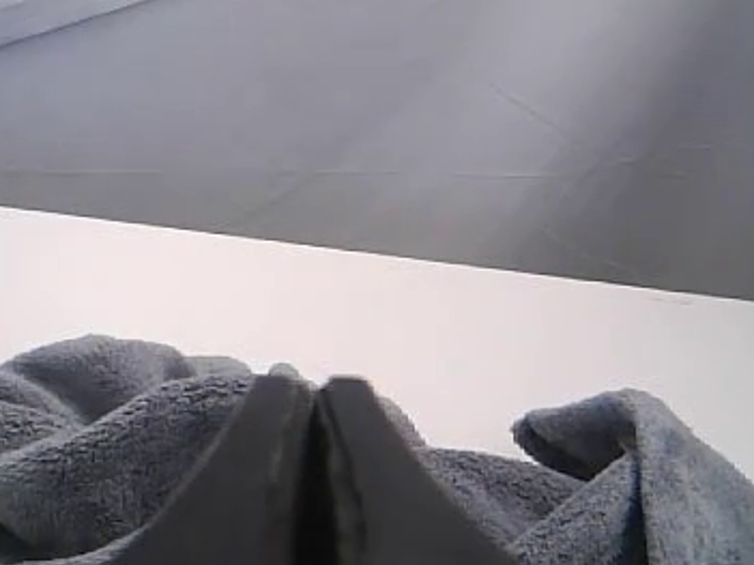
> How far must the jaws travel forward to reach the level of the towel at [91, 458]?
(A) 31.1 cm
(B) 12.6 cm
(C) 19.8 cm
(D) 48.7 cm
(C) 19.8 cm
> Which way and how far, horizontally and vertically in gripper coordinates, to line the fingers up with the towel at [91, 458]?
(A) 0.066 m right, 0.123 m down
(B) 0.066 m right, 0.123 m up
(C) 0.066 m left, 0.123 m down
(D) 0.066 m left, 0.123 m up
(C) 0.066 m left, 0.123 m down
